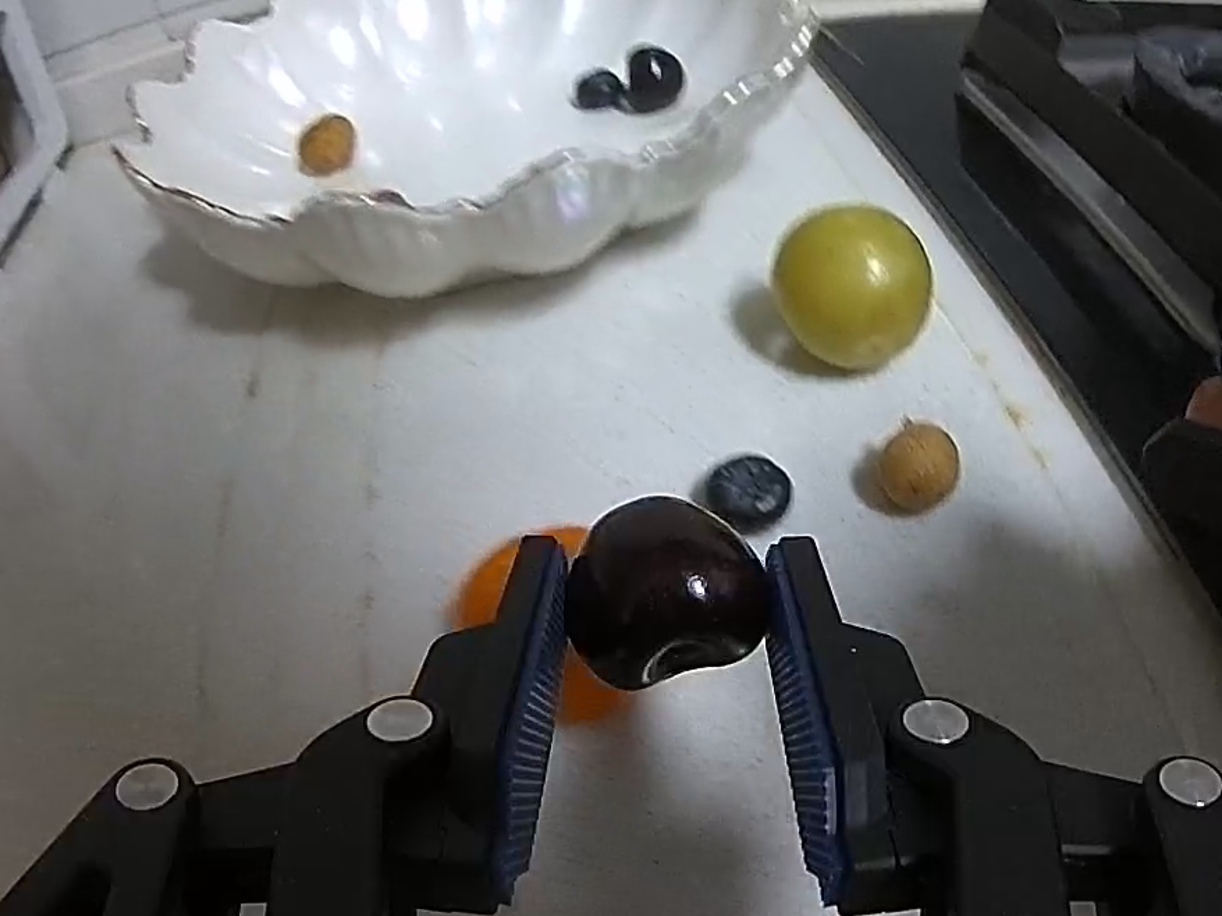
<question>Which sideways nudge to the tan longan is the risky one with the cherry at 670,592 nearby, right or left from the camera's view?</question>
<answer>Left.</answer>
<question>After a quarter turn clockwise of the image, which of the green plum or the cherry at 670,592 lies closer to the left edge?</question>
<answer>The cherry.</answer>
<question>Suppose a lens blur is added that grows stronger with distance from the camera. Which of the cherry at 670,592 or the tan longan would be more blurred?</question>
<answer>The tan longan.</answer>
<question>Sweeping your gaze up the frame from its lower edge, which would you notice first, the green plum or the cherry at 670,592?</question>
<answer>The cherry.</answer>
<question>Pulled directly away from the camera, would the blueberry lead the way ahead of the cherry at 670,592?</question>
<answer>Yes.</answer>
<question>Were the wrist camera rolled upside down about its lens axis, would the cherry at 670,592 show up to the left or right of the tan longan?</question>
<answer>Right.</answer>
